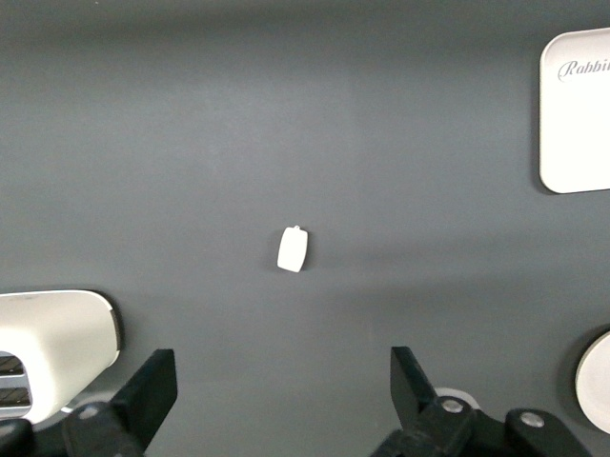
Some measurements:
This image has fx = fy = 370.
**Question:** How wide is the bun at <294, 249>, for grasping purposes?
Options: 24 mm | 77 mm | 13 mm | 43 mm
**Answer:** 43 mm

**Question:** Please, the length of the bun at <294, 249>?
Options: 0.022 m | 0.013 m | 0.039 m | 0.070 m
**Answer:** 0.070 m

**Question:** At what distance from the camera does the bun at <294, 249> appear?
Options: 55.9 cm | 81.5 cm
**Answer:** 55.9 cm

